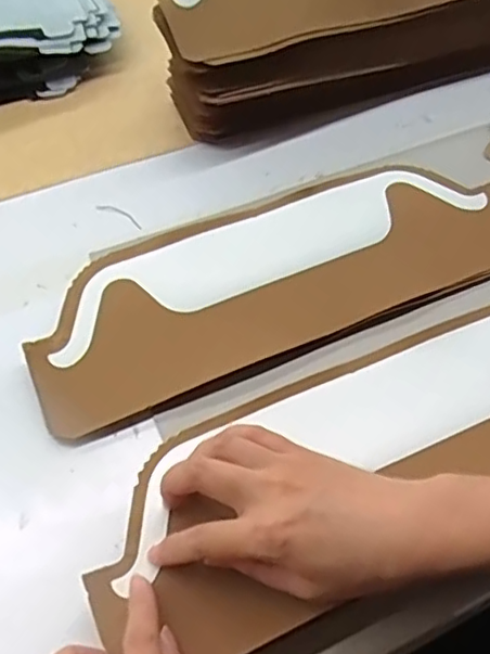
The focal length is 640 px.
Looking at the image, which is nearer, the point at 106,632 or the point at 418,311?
the point at 106,632

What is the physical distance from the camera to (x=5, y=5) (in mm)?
636

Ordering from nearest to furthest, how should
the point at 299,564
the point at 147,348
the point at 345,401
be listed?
the point at 299,564, the point at 345,401, the point at 147,348

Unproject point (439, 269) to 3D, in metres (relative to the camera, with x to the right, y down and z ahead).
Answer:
(0.163, -0.048, 0.527)

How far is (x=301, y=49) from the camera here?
0.57 m

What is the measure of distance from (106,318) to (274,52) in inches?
10.97

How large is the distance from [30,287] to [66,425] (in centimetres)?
13.2

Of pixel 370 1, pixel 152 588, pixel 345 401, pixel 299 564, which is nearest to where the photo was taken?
pixel 299 564

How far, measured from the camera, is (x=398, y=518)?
1.108ft

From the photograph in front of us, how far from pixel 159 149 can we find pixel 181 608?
0.41 meters

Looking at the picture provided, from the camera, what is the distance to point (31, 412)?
473mm

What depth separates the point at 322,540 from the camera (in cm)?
33.6

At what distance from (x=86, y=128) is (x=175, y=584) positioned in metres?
0.43

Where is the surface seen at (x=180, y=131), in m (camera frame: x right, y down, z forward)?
(-0.063, -0.191, 0.622)

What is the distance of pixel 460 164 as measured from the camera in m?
0.58

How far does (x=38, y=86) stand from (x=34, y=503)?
1.384 ft

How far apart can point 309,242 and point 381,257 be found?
2.43 inches

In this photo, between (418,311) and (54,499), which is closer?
(54,499)

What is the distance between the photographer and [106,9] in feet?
2.18

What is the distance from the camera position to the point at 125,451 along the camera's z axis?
17.90 inches

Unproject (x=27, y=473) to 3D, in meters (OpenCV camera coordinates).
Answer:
(-0.146, 0.098, 0.448)

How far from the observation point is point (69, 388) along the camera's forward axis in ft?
1.55

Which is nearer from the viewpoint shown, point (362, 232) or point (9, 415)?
point (9, 415)
